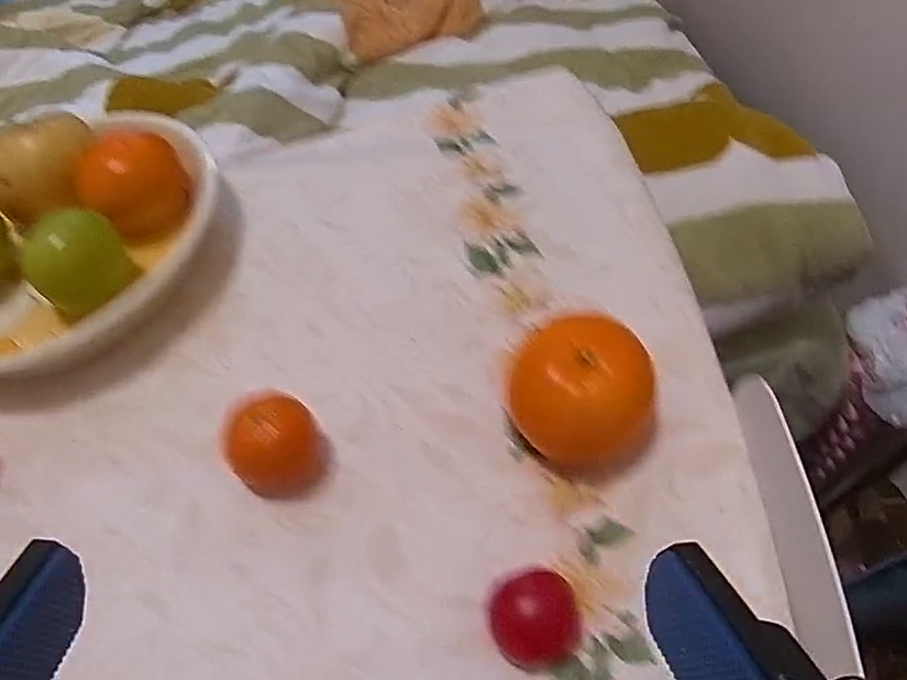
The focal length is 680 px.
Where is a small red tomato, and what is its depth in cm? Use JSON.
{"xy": [532, 614], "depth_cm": 20.0}
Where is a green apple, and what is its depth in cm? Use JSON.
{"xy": [74, 256], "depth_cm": 29.0}
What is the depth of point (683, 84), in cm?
69.4
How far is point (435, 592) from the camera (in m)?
0.231
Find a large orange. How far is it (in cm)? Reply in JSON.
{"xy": [581, 390], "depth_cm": 22.9}
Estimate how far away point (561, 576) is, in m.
0.210
